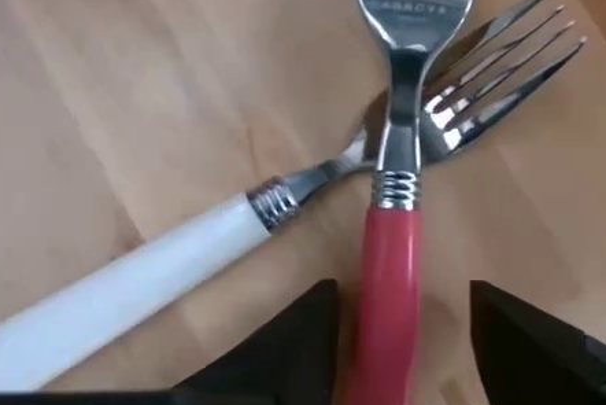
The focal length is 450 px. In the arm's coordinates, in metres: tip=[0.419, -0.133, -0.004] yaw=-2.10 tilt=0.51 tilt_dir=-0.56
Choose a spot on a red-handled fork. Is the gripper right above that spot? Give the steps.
Red-handled fork: pixel (390, 267)
Where the gripper would land: (410, 295)
Offset right in the image ≈ -0.006 m
Offset up in the image ≈ 0.006 m
Image right, in the arm's axes = (cos(yaw), sin(yaw)) = (cos(-2.10), sin(-2.10)) = (-0.505, -0.863)
Image up, in the arm's axes = (-sin(yaw), cos(yaw)) = (0.863, -0.505)
Move = offset right × image right + offset up × image up = -0.006 × (-0.505, -0.863) + 0.006 × (0.863, -0.505) = (0.008, 0.002) m
New position = tip + move = (0.419, -0.133) + (0.008, 0.002) = (0.427, -0.131) m
Length of the move = √(0.008² + 0.002²) = 0.008 m
Lined up (within 0.02 m)? 0.008 < 0.02, so yes
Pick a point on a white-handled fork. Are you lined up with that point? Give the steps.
White-handled fork: pixel (128, 295)
Where the gripper would land: (410, 295)
Offset right in the image ≈ -0.066 m
Offset up in the image ≈ 0.000 m
Image right, in the arm's axes = (cos(yaw), sin(yaw)) = (cos(-2.10), sin(-2.10)) = (-0.505, -0.863)
Image up, in the arm's axes = (-sin(yaw), cos(yaw)) = (0.863, -0.505)
Move = offset right × image right + offset up × image up = -0.066 × (-0.505, -0.863) + 0.000 × (0.863, -0.505) = (0.033, 0.057) m
New position = tip + move = (0.419, -0.133) + (0.033, 0.057) = (0.452, -0.076) m
Length of the move = √(0.033² + 0.057²) = 0.066 m
Lined up (within 0.02 m)? 0.066 ≥ 0.02, so no
